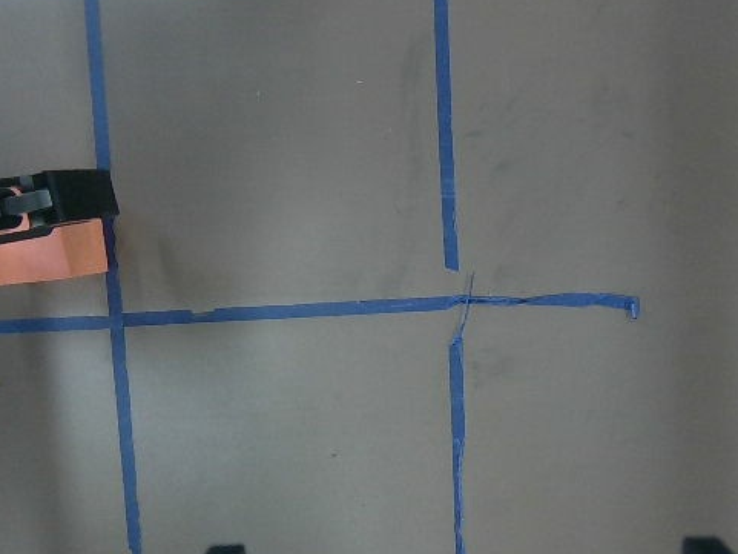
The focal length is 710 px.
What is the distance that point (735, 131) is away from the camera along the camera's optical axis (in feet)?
1.62

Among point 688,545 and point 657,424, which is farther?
point 657,424

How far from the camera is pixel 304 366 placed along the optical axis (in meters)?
0.52

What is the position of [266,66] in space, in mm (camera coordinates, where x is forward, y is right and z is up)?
(501, -71, 145)

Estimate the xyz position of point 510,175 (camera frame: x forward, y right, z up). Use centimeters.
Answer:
(50.1, 10.0, 7.1)

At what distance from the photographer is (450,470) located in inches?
20.32

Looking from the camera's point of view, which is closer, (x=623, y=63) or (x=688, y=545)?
(x=688, y=545)

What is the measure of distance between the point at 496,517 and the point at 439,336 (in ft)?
0.47

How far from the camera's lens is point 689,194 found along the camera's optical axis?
0.50 metres

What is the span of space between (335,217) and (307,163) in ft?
0.14

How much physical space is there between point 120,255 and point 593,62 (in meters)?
0.36

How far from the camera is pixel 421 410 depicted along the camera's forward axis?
0.51 metres

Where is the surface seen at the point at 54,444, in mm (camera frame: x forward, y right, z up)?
(525, -228, -122)

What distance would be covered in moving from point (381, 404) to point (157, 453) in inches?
6.57

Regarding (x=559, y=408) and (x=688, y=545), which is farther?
(x=559, y=408)

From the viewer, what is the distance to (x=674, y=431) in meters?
0.51

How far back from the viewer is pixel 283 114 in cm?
50.3

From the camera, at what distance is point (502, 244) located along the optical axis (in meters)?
0.50

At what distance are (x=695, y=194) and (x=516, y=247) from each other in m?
0.13

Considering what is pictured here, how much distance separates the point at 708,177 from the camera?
49.6 centimetres

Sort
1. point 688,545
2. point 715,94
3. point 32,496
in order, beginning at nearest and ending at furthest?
point 688,545 → point 715,94 → point 32,496

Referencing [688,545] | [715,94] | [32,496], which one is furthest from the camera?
[32,496]

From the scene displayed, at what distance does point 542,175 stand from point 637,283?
0.10 meters
